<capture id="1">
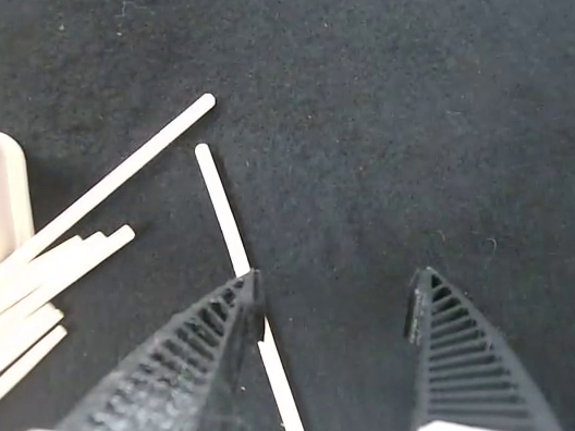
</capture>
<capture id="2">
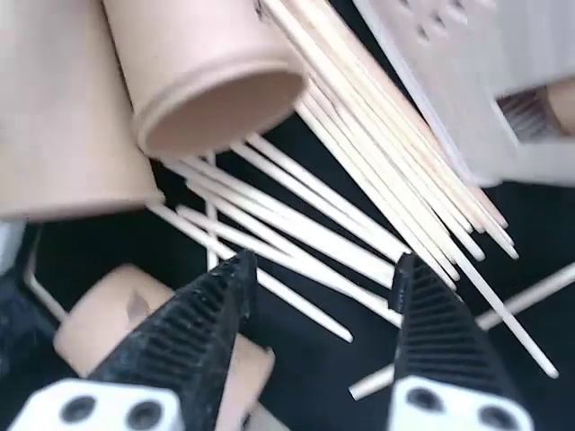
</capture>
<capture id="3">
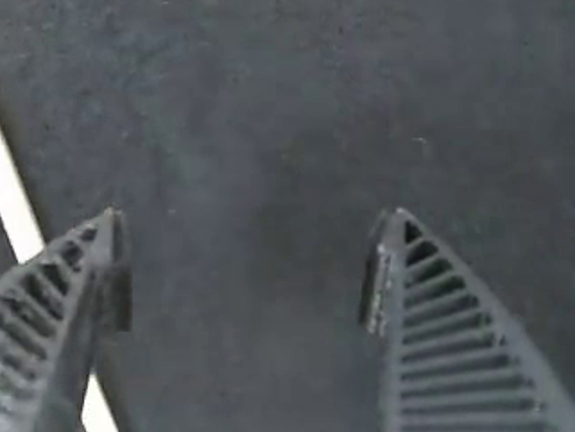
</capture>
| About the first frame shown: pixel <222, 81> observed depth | 20.9 centimeters |
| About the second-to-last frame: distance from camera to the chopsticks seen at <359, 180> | 21.9 centimeters |
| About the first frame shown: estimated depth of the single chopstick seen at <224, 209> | 19.2 centimeters |
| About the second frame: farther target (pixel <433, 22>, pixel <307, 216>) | pixel <307, 216> |
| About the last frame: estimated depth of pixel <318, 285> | 18.1 centimeters |
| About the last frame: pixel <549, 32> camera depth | 19.1 centimeters |
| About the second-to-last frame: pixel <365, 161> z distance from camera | 21.8 centimeters |
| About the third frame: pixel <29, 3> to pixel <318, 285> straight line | 9.7 centimeters |
